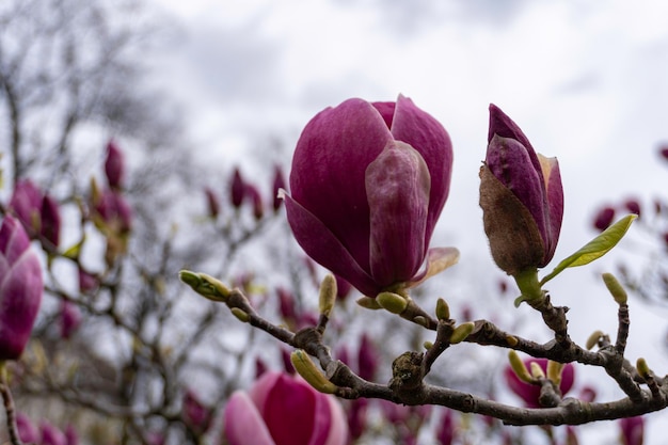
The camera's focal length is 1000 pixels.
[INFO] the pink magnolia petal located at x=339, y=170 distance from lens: 40.7 centimetres
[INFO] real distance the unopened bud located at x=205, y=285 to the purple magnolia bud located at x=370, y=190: 9.3 centimetres
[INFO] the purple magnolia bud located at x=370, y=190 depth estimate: 40.3 centimetres
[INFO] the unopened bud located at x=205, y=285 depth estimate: 44.6 centimetres
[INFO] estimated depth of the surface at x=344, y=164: 40.7 centimetres
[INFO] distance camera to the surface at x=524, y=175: 39.2 centimetres
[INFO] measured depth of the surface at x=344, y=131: 40.9 centimetres
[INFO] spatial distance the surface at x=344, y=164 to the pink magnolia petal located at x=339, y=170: 0.3 centimetres
